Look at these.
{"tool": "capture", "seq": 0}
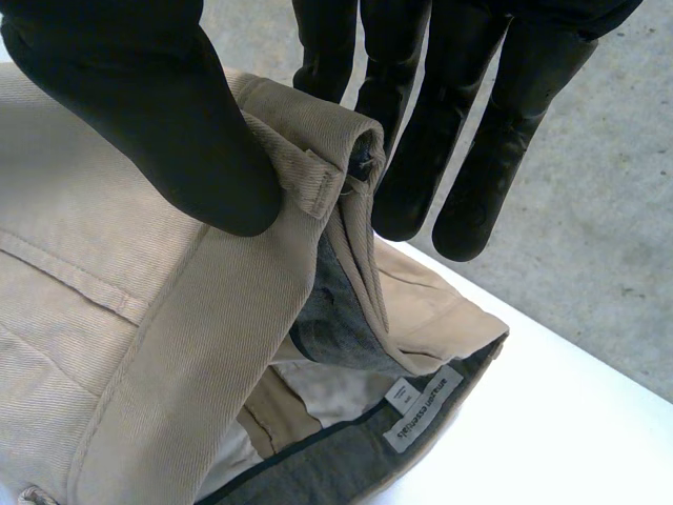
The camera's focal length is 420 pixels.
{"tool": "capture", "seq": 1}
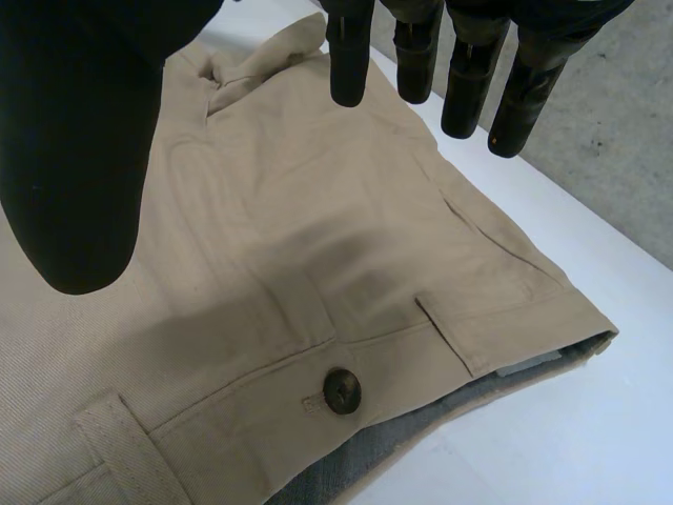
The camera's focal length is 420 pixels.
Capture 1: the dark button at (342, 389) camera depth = 17 centimetres
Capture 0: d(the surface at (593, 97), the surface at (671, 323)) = 33 centimetres
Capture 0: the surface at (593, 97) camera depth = 56 centimetres
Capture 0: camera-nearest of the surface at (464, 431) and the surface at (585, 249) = the surface at (464, 431)
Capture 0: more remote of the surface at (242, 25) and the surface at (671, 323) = the surface at (242, 25)
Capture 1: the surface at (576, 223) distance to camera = 54 centimetres
